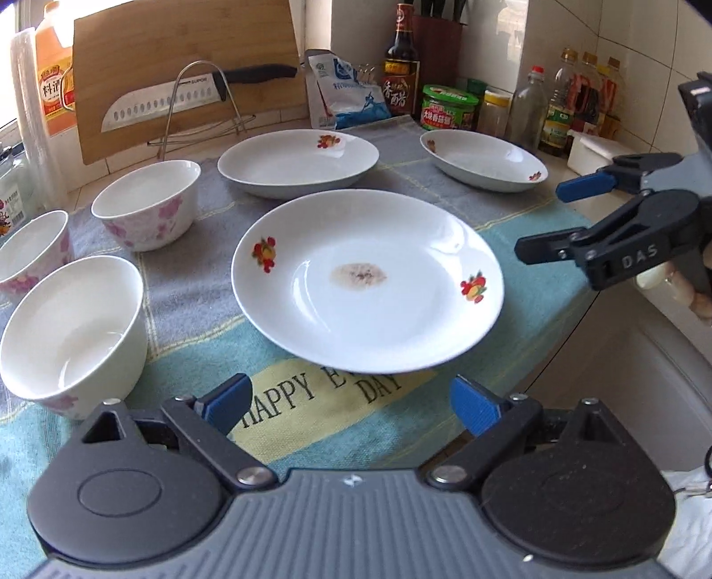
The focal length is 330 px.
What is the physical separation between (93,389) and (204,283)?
0.135 meters

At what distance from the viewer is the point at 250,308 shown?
19.6 cm

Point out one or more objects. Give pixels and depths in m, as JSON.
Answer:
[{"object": "towel", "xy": [196, 290], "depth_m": 0.241}]

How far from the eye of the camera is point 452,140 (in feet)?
1.474

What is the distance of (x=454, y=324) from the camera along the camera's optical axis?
214mm

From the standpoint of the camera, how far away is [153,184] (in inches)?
11.36

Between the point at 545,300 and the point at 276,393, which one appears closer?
the point at 276,393

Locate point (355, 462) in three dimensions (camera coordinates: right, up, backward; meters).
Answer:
(0.001, -0.088, -0.163)

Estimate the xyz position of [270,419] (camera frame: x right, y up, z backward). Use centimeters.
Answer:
(-4.7, -6.9, -17.6)

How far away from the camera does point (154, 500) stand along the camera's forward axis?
4.6 cm

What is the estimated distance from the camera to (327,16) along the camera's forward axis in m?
0.461

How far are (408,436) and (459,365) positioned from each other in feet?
0.193

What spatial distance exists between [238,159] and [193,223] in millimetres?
110

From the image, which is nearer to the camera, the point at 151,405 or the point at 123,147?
the point at 151,405

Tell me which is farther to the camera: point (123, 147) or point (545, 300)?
point (123, 147)

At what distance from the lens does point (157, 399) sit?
0.174 meters

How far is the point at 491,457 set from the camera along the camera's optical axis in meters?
0.067

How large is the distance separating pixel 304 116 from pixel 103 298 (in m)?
0.525
